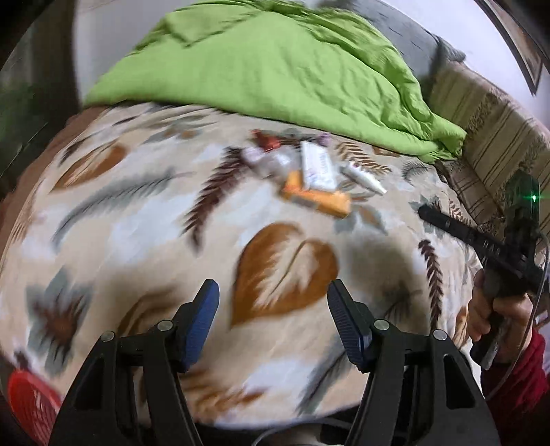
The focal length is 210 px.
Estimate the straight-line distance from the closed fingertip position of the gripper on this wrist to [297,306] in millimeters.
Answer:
102

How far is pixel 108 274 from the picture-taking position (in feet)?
0.591

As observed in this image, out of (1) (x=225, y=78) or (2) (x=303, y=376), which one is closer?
(2) (x=303, y=376)

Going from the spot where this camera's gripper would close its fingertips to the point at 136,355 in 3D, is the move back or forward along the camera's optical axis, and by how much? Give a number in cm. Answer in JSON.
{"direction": "back", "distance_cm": 7.3}

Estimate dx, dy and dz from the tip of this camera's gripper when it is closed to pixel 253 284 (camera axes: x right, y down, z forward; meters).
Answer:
(-0.022, 0.025, 0.091)

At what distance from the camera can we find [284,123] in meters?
0.494

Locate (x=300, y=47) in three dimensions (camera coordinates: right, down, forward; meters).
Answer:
(0.079, -0.542, 0.457)

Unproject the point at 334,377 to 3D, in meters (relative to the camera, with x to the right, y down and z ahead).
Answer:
(0.065, 0.161, 0.181)

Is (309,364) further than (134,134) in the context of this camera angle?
No

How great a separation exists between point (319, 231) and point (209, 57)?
1.676ft

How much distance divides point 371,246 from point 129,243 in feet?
1.087

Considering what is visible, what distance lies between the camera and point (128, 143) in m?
0.315

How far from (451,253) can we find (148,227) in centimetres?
54.2

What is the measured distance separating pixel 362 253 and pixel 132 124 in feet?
1.738

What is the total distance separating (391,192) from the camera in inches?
15.94

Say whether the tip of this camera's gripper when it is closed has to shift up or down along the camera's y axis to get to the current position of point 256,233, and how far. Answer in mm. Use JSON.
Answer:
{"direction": "up", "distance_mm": 28}

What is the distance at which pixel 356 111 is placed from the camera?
0.530 m

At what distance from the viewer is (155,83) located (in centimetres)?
37.6

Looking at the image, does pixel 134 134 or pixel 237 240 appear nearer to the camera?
pixel 237 240

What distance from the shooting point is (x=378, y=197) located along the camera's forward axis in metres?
0.386

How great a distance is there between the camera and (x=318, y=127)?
498 millimetres

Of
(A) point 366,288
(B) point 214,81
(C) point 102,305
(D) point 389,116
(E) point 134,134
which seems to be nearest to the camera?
(C) point 102,305

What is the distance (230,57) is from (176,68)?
141mm

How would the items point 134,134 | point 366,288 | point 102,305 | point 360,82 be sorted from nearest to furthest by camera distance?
1. point 102,305
2. point 366,288
3. point 134,134
4. point 360,82

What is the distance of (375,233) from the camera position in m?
0.317

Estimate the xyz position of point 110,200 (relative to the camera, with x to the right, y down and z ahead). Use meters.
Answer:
(-0.240, -0.042, 0.240)

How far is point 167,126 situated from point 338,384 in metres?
0.533
